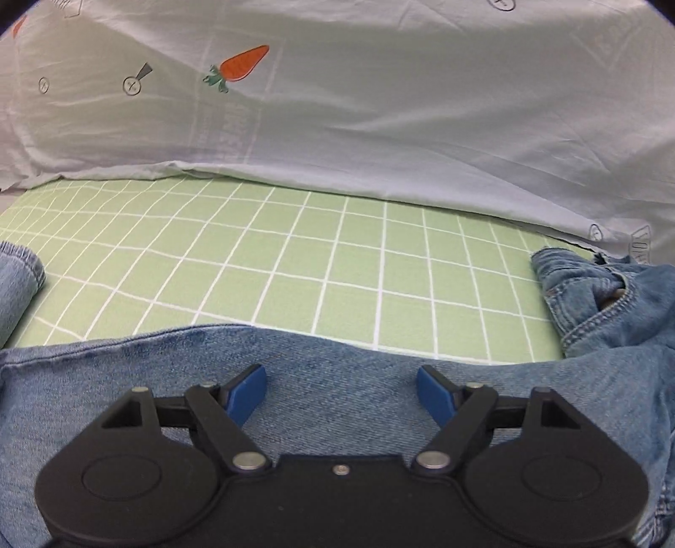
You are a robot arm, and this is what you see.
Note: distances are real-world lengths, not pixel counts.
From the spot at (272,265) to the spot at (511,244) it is 230 millimetres.
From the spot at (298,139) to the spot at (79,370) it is 290 millimetres.
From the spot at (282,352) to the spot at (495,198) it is 284 millimetres.
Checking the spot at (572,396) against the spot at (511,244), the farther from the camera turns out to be the spot at (511,244).
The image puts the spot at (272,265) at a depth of 224 millimetres.
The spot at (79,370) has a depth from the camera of 135 millimetres.
